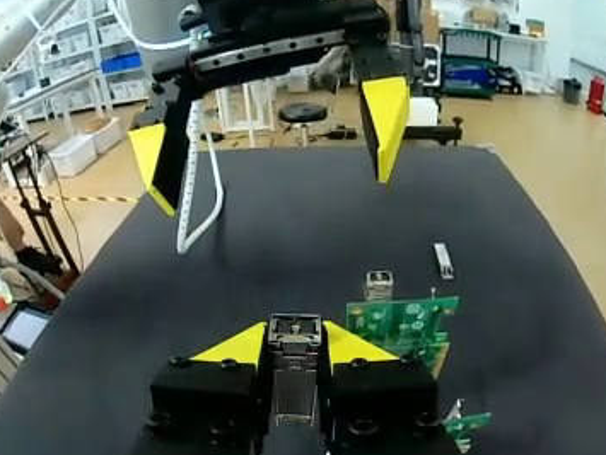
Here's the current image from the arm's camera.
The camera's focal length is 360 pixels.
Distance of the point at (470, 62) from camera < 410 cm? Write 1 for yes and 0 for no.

1

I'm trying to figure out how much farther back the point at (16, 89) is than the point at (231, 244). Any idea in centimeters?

Just about 273.0 cm.

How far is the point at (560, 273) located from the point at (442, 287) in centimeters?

Somewhere around 16.8 cm.

